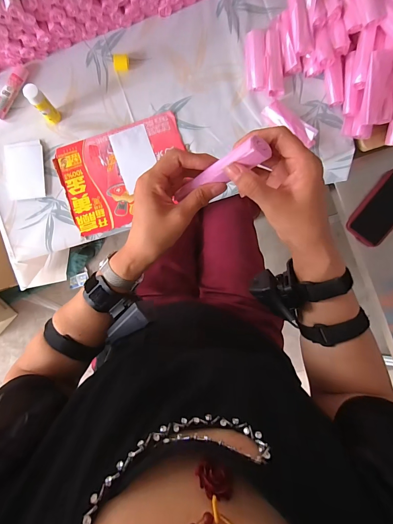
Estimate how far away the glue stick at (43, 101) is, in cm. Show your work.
Opposite edges: (24, 85), (58, 123)
Actual size ≈ 10.2 cm
Size in the image = sqrt((58 - 24)^2 + (123 - 85)^2) = 51 px
Focal length ≈ 280 px
Depth = focal length * actual size / size in the image = 280 * 10.2 / 51 = 56.0 cm
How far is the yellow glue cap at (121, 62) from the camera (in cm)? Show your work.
Opposite edges: (121, 53), (121, 72)
Actual size ≈ 4.1 cm
Size in the image = 72 - 53 = 19 px
Depth = focal length * actual size / size in the image = 280 * 4.1 / 19 = 60.4 cm
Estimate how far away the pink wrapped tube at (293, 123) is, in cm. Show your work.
Opposite edges: (265, 106), (314, 144)
Actual size ≈ 12.7 cm
Size in the image = sqrt((314 - 265)^2 + (144 - 106)^2) = 62 px
Depth = focal length * actual size / size in the image = 280 * 12.7 / 62 = 57.4 cm
